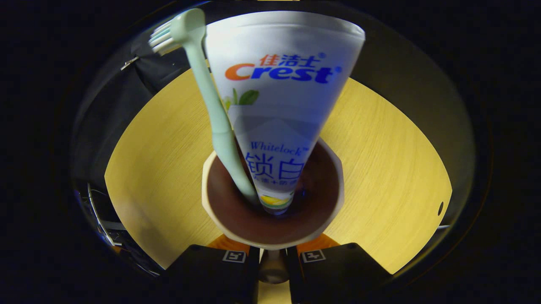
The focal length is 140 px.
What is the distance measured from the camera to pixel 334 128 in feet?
0.673

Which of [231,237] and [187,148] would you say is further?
[187,148]

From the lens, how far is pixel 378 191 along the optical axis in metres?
0.163

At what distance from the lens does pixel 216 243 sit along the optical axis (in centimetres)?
7.5

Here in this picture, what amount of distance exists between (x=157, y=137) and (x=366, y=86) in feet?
1.746

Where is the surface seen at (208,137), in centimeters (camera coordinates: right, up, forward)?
(-10.7, 3.6, 21.4)

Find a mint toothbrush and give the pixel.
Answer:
(209, 105)

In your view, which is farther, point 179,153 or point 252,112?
point 179,153

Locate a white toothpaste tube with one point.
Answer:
(283, 109)

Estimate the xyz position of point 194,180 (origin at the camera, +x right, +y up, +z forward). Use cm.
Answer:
(-12.2, -4.4, 19.0)

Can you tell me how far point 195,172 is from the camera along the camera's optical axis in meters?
0.194

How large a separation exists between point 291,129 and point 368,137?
0.224 meters

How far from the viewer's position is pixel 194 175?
0.631 feet

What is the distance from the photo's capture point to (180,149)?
0.211m

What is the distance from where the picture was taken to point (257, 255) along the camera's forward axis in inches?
2.62

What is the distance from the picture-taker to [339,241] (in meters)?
0.143

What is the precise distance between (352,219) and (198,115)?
0.338 meters

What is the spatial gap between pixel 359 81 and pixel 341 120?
0.191 m

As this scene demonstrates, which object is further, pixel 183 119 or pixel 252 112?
pixel 183 119
